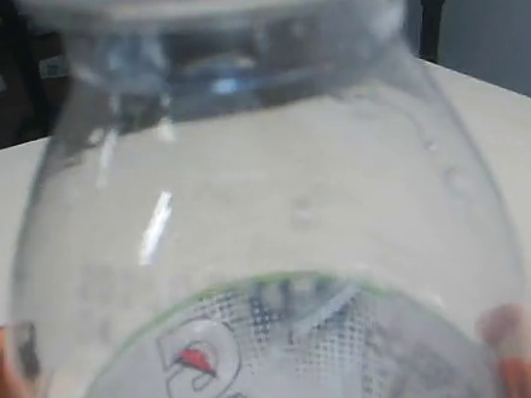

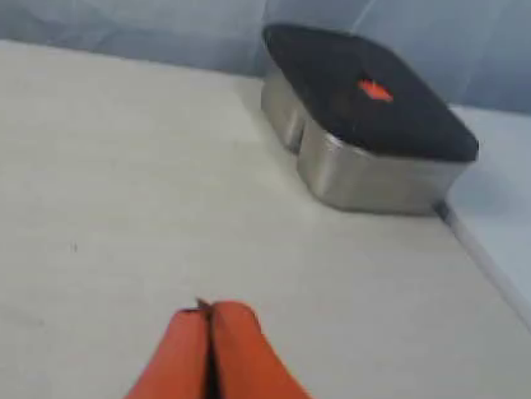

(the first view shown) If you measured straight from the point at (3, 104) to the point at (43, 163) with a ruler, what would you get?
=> About 1104 mm
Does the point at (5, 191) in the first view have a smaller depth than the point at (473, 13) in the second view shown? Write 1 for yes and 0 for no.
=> 1
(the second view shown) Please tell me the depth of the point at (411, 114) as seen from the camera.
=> About 547 mm
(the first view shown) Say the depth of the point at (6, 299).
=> About 369 mm
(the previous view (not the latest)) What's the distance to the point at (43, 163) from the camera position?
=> About 532 mm
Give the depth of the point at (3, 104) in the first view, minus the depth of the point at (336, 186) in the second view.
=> 999 mm
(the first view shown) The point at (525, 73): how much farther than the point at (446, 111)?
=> About 475 mm
